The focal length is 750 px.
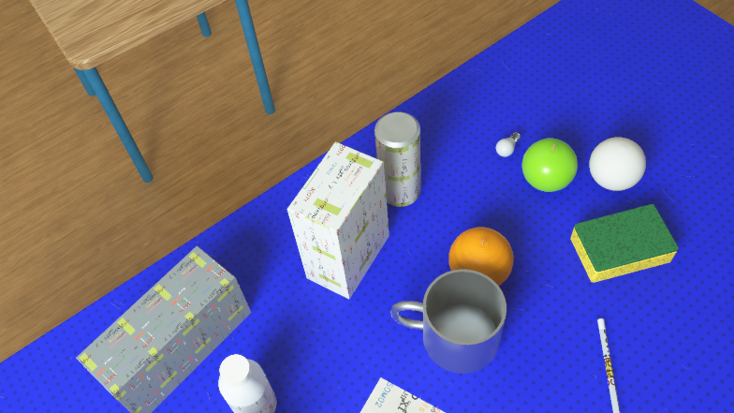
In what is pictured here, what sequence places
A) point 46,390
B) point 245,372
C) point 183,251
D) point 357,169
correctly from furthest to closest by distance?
point 183,251, point 46,390, point 357,169, point 245,372

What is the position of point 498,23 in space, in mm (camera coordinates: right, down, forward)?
(384, -533, 2204)

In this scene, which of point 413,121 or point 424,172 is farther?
point 424,172

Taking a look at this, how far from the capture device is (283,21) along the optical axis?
2.270m

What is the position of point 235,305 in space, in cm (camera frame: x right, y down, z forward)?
(-15.2, 11.4, 86.3)

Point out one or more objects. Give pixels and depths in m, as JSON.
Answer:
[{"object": "pencil", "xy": [609, 374], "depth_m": 0.831}, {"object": "can", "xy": [400, 156], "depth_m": 0.877}, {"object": "box", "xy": [167, 333], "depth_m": 0.794}, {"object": "mug", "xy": [459, 318], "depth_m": 0.880}]

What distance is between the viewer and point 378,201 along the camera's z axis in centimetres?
85.6

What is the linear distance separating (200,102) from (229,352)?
1.356 m

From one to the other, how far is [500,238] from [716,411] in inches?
11.40

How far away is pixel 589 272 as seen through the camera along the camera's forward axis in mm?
895

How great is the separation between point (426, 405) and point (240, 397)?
0.682 ft

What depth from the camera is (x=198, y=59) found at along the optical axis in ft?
7.238

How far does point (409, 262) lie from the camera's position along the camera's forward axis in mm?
928

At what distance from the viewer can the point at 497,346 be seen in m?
0.837

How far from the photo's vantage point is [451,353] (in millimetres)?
805

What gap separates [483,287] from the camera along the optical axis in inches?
33.01

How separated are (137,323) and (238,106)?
1.363 m

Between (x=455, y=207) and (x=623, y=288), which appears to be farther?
(x=455, y=207)
